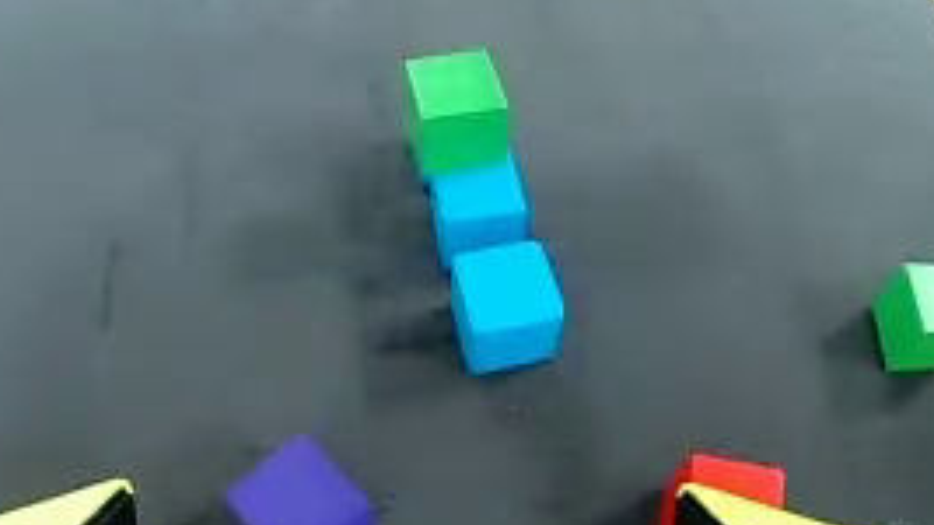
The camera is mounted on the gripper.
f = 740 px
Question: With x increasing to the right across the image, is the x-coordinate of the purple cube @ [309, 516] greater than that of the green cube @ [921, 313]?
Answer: no

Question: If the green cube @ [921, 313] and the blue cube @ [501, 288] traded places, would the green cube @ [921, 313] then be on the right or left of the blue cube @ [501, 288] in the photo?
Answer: left

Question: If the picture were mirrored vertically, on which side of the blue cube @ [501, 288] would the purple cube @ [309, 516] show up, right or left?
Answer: left

